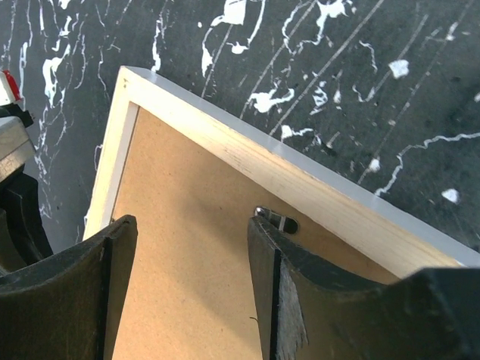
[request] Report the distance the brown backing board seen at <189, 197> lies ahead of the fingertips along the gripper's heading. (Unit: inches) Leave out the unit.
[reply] 1.1
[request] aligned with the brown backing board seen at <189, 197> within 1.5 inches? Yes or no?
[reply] Yes
